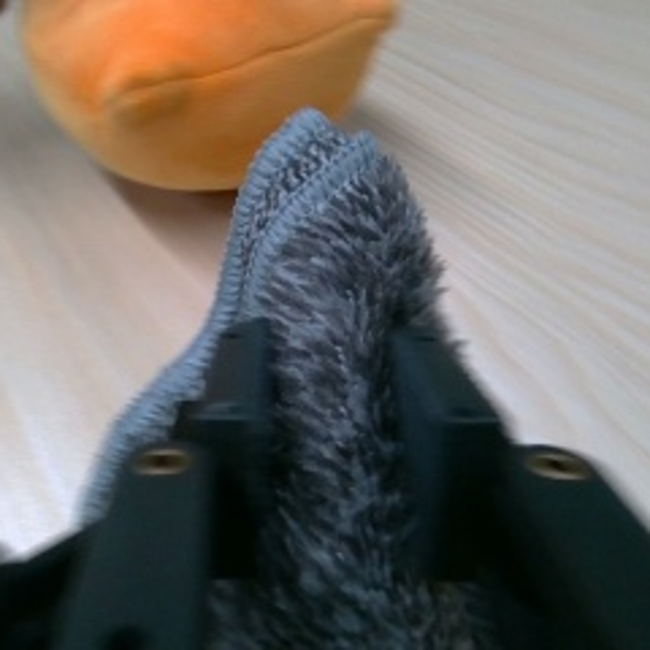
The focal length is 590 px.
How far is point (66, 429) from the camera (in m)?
0.19
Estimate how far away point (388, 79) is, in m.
0.31
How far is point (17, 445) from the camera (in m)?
0.19
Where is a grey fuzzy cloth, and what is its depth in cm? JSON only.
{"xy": [331, 272], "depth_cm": 9.4}
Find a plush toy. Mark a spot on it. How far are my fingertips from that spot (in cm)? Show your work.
Where the fingertips would meet: pixel (310, 370), depth ≈ 11.2 cm
Plush toy: pixel (174, 77), depth ≈ 18.8 cm
Ahead = object depth - fingertip depth = 18.8 - 11.2 = 7.6 cm
Right of the fingertips ≈ -3.7 cm
Down from the fingertips ≈ -8.8 cm
Total distance = √(ahead² + right² + down²) = √(7.6² + (-3.7)² + (-8.8)²) = 12.2 cm
